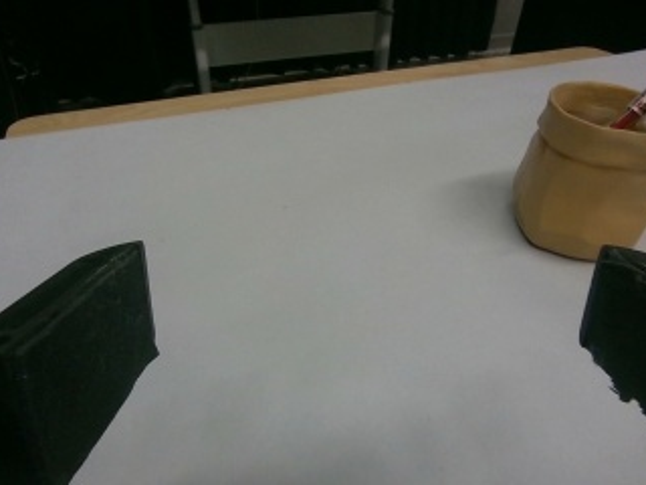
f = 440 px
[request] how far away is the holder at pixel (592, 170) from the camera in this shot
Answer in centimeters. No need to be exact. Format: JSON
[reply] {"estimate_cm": 22}
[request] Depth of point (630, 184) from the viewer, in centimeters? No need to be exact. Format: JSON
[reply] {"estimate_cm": 22}
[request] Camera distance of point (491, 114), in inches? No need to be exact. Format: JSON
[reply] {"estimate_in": 17}
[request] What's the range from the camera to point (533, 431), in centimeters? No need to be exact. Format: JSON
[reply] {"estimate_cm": 18}
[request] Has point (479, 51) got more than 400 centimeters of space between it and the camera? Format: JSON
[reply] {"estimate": false}
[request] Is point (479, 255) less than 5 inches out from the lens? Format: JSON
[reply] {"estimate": false}
